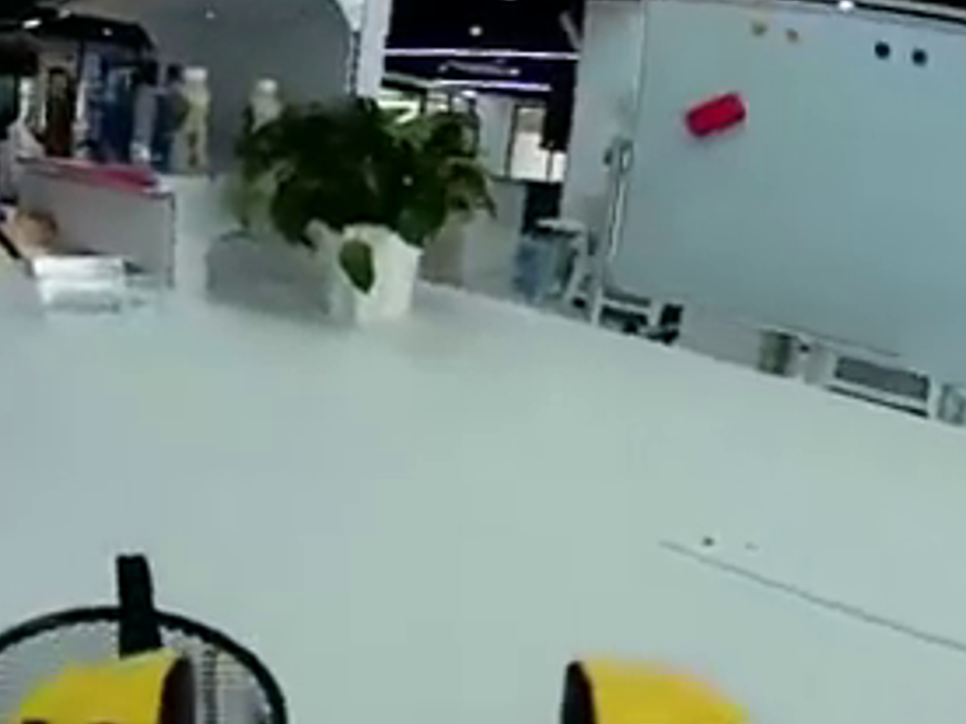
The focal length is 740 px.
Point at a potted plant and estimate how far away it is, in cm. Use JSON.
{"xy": [355, 187], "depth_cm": 92.0}
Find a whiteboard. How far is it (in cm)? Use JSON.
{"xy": [890, 208], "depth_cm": 100.7}
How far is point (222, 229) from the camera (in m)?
1.109
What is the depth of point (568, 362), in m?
0.892
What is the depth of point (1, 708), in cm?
15.7
